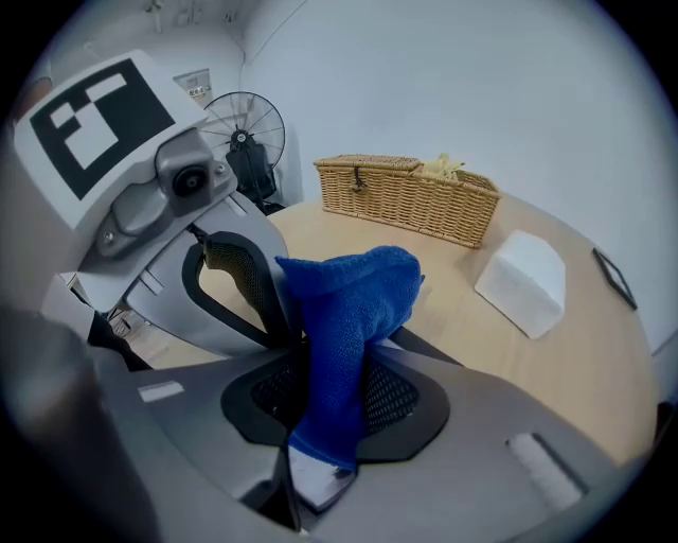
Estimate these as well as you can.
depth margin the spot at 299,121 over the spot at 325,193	78.7 centimetres
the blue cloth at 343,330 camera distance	8.0 centimetres
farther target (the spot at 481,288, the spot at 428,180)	the spot at 428,180
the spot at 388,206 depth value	24.0 centimetres
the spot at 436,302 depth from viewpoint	14.6 centimetres
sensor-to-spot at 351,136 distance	85.9 centimetres
